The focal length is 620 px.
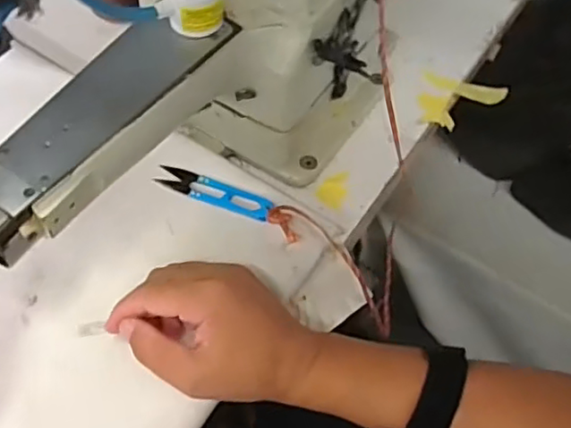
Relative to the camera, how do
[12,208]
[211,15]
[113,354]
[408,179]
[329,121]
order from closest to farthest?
1. [12,208]
2. [211,15]
3. [113,354]
4. [329,121]
5. [408,179]

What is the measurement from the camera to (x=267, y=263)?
18.66 inches

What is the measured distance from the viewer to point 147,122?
1.247 feet

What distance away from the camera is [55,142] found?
0.354 m

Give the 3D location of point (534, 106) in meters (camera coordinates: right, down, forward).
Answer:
(0.288, -0.126, 0.731)

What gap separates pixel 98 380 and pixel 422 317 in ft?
1.684

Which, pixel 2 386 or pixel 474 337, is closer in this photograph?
pixel 2 386

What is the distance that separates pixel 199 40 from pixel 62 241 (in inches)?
7.57

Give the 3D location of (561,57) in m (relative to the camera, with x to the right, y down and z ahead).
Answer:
(0.314, -0.180, 0.718)

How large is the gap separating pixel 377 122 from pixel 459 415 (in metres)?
0.272

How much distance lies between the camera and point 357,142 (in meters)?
0.556

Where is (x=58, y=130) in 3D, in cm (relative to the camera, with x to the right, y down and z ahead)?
(-13.4, -4.9, 35.8)

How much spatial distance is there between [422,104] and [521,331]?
1.133 ft

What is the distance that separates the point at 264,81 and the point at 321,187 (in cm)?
12.4

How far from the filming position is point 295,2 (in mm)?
412

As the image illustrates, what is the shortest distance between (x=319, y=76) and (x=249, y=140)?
10.3 cm

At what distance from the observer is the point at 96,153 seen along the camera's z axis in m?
0.358

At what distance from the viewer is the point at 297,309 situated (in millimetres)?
476

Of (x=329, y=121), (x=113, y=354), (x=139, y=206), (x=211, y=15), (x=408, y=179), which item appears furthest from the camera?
(x=408, y=179)

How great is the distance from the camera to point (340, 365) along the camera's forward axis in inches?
15.40

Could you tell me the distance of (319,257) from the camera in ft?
1.604

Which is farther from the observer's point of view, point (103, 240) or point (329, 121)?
point (329, 121)

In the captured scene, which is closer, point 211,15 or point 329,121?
point 211,15
